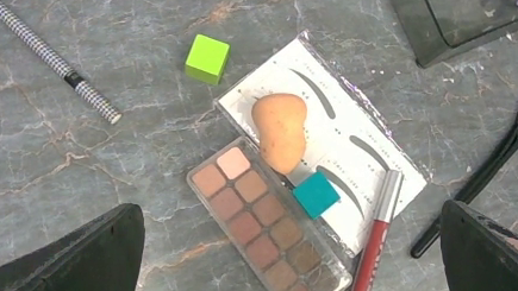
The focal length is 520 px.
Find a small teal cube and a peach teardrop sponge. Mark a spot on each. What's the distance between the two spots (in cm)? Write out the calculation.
Small teal cube: pixel (317, 195), depth ≈ 35.4 cm
Peach teardrop sponge: pixel (280, 127), depth ≈ 34.8 cm
Gap across the image ≈ 5.3 cm
Depth gap = 35.4 - 34.8 = 0.6 cm
Total distance = √(gap across the image² + depth gap²) = √(5.3² + 0.6²) = 5.3 cm
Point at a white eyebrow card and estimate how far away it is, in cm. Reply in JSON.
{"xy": [319, 94], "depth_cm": 39.5}
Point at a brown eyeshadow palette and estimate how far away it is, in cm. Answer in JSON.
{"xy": [264, 233], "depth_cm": 36.1}
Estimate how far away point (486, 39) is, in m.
0.407
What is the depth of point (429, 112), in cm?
41.2
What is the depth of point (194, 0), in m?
0.392
